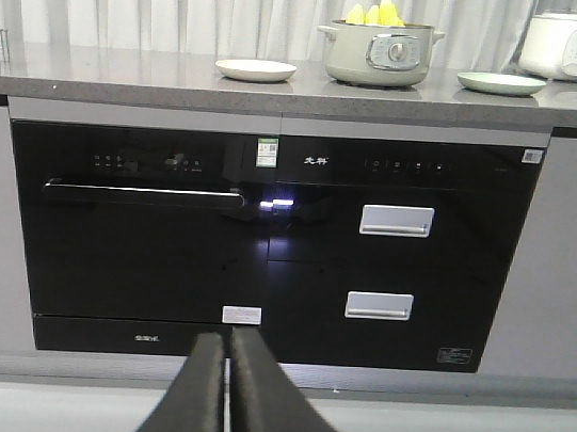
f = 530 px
[request] Quick one: depth of the black oven in metres? Use a full sentence.
[reply] From the look of it, the black oven is 1.27 metres from the camera.
[request] I need to know which is larger in reality, the black oven or the pot seen at (367, 53). Use a full sentence.
[reply] Size-wise, of the black oven and the pot seen at (367, 53), the bigger one is the black oven.
[request] Confirm or deny: the pot seen at (367, 53) is wider than 0.2 metres. True or false?
[reply] false
[request] What depth would a depth sensor at the camera report for the pot seen at (367, 53) in metres? Use a full sentence.
[reply] In camera coordinates, the pot seen at (367, 53) has a depth of 1.17 metres.
